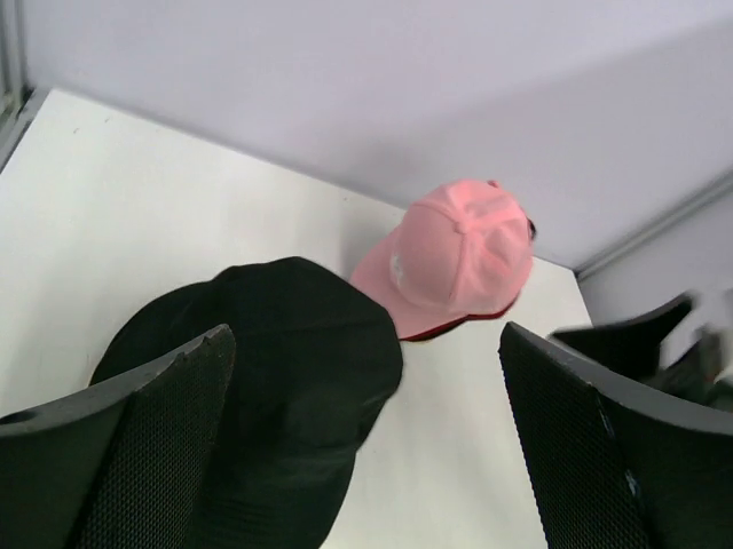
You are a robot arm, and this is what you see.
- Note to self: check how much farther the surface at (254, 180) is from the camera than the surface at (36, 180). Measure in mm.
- 181 mm.
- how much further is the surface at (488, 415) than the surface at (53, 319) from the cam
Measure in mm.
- 240 mm.
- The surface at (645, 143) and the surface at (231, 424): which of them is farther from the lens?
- The surface at (645, 143).
